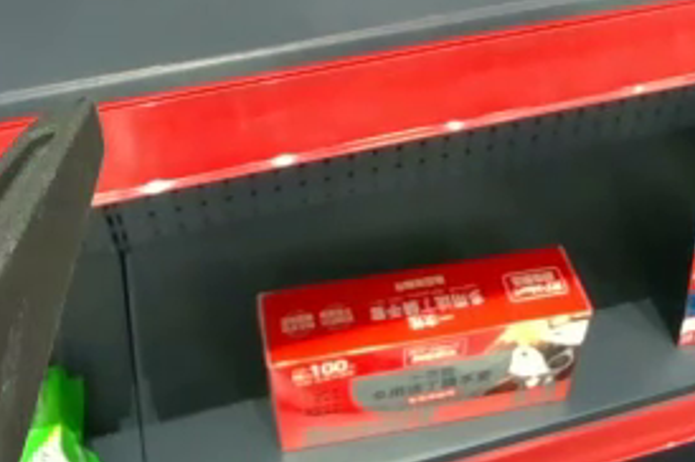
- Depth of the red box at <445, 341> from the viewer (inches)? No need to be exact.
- about 23 in
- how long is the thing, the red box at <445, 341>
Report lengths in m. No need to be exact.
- about 0.24 m
